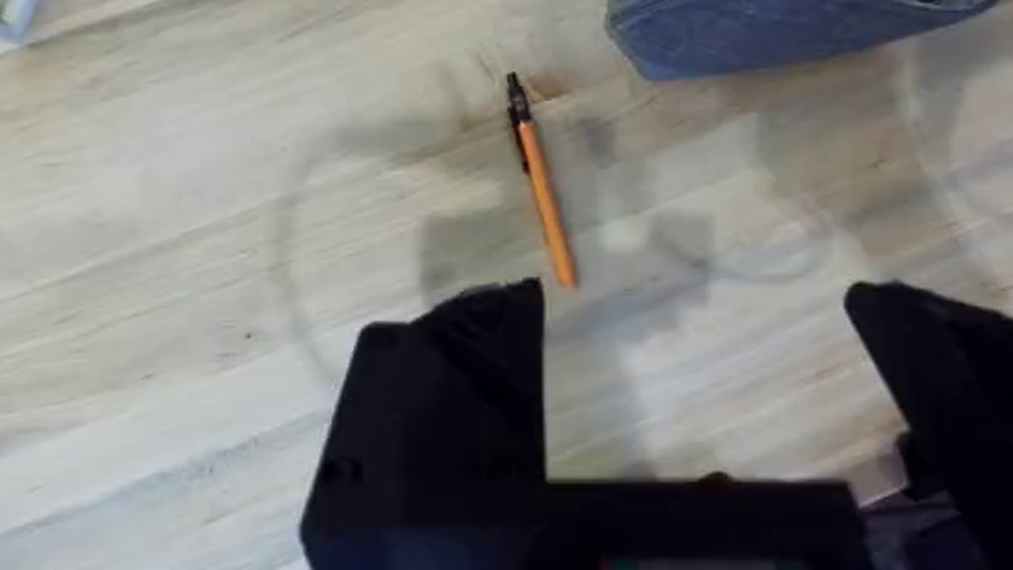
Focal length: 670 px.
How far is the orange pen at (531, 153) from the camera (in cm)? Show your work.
Actual size ≈ 14.3 cm
Opposite edges: (509, 76), (569, 286)
Size in the image = sqrt((569 - 509)^2 + (286 - 76)^2) = 218 px
Depth = focal length * actual size / size in the image = 670 * 14.3 / 218 = 43.9 cm
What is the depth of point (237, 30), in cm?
41.6
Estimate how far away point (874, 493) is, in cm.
49.7
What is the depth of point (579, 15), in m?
0.440
